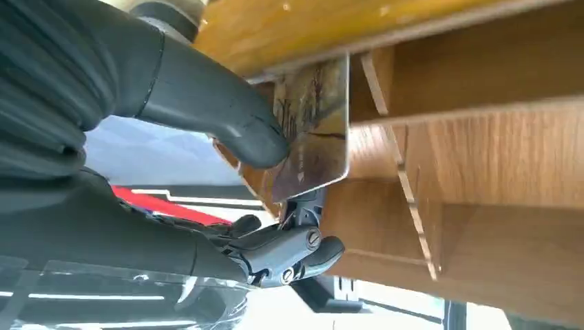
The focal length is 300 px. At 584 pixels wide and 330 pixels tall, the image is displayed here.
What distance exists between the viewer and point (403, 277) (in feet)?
0.814

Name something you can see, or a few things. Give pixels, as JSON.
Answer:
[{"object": "box", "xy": [482, 103]}, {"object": "printed card", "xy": [313, 131]}]

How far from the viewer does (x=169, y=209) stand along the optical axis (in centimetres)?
83.3

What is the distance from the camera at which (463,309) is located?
2834 millimetres

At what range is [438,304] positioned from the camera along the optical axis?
10.200 feet
